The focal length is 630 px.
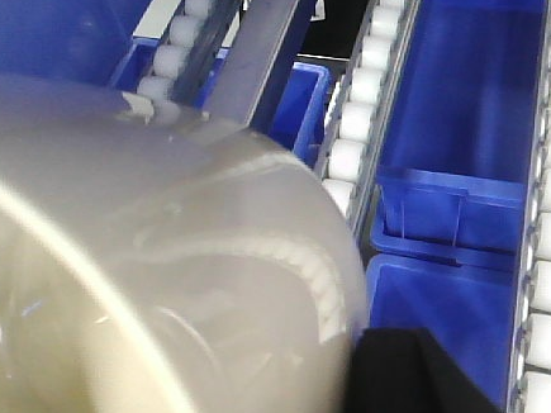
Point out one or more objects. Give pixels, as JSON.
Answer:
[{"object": "white bin", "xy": [112, 316]}]

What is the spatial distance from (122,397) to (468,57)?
33.90 inches

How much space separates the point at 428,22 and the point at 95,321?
893 mm

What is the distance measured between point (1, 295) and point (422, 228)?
63.6cm

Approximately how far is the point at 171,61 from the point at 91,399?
0.391m

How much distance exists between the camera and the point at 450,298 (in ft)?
2.550

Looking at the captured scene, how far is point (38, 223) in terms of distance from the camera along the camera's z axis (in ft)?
0.227

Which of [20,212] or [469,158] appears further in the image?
[469,158]

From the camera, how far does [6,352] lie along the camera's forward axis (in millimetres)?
169

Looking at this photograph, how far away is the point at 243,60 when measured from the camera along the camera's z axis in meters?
0.477

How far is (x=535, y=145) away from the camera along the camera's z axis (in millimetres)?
435

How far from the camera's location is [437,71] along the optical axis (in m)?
0.908

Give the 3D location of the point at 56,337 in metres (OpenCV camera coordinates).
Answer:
(-0.055, 0.033, 0.168)

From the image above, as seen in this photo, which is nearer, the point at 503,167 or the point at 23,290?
the point at 23,290

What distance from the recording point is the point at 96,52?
0.504 meters

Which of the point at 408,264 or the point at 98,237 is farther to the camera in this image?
the point at 408,264

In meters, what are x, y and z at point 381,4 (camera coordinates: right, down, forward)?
(0.090, -0.169, 0.527)

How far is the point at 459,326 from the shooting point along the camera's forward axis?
806 mm
